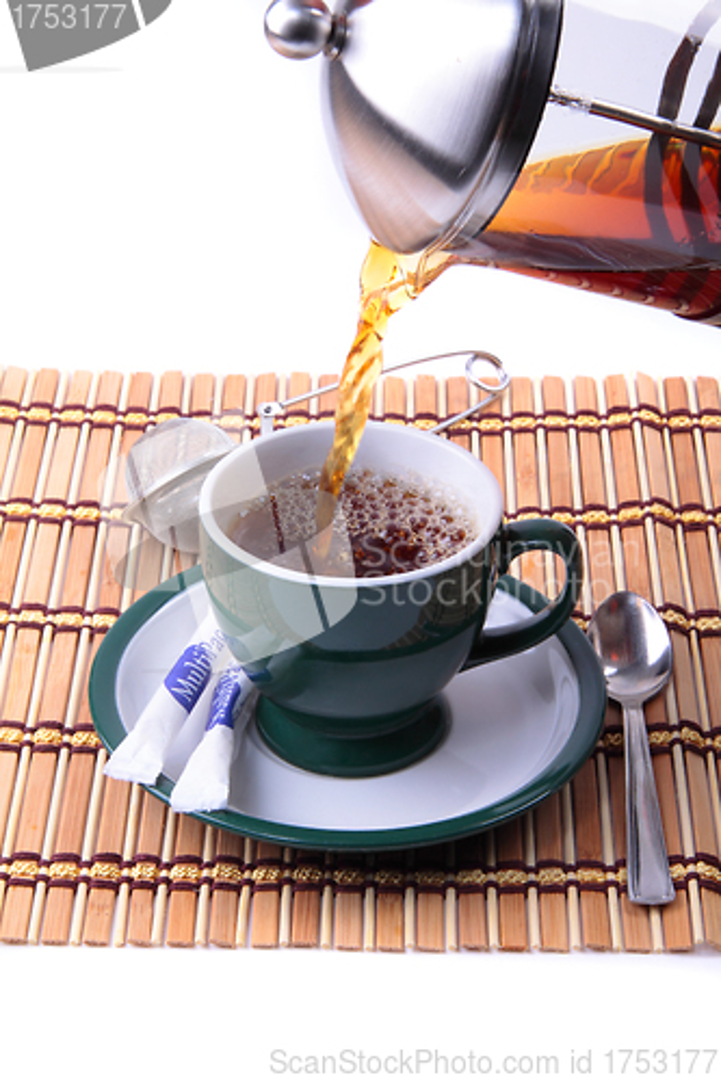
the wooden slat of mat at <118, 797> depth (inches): 20.8
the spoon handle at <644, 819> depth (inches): 20.1
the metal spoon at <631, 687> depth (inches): 21.8
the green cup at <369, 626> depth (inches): 18.9
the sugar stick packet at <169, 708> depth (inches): 20.1
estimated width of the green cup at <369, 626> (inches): 4.2
